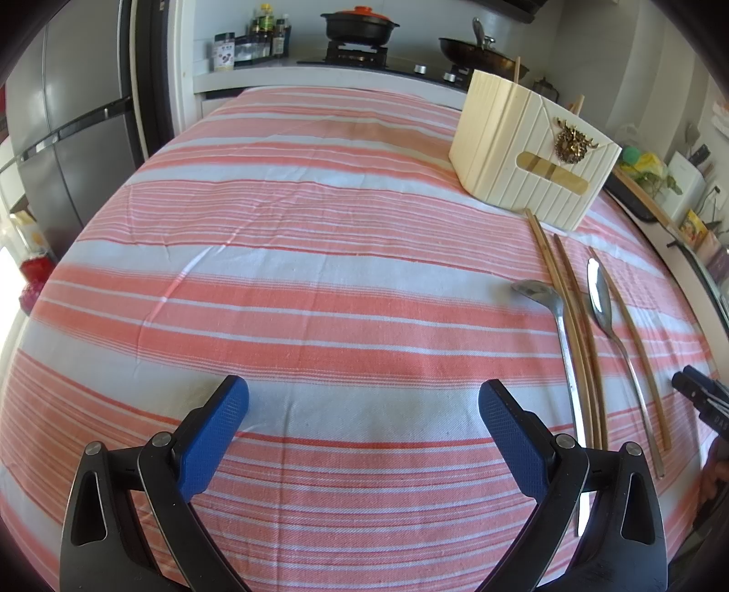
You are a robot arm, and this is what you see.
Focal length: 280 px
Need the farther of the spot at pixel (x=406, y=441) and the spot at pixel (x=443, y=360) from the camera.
spot at pixel (x=443, y=360)
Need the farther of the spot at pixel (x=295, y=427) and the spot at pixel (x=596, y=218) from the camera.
spot at pixel (x=596, y=218)
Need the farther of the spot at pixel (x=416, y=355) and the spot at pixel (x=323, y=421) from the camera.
spot at pixel (x=416, y=355)
